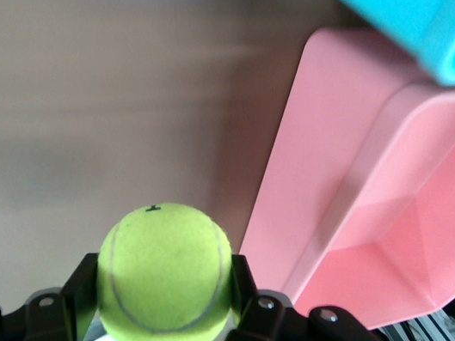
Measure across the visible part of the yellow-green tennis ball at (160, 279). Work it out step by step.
Actual span ~ 5.4 cm
Edge pixels: (96, 279), (230, 279)
Span in pixels = 230 - 96 = 134 px
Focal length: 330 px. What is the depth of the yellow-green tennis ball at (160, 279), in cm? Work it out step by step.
Distance = focal length * actual span / span in pixels = 330 * 5.4 / 134 = 13.3 cm
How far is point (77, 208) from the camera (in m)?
0.259
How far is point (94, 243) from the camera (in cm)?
29.5
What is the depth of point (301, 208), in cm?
22.9
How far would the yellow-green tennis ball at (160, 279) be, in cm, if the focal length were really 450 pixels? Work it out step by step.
Distance = focal length * actual span / span in pixels = 450 * 5.4 / 134 = 18.1 cm
